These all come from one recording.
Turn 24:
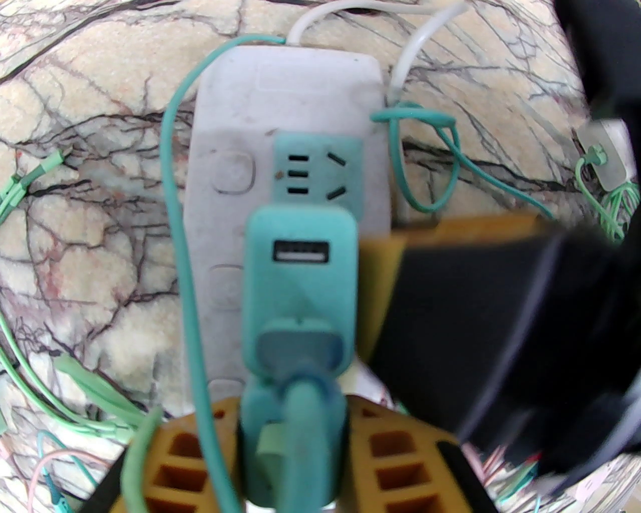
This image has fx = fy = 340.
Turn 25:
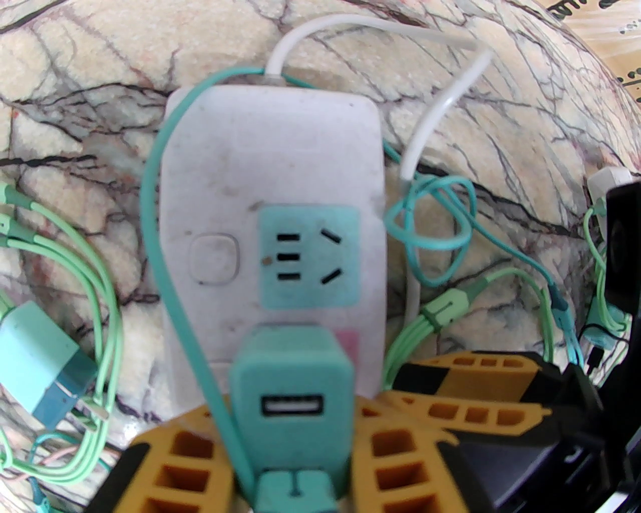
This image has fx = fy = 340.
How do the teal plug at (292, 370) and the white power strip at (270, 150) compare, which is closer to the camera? the teal plug
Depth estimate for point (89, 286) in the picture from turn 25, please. About 12.4 centimetres from the camera.
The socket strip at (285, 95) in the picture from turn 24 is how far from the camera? 12.3 centimetres or so.
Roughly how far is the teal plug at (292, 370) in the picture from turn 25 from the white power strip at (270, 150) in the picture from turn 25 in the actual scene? Around 7.2 centimetres.
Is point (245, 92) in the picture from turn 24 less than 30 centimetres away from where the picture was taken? Yes.
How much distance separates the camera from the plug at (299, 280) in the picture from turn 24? 7.6 centimetres.
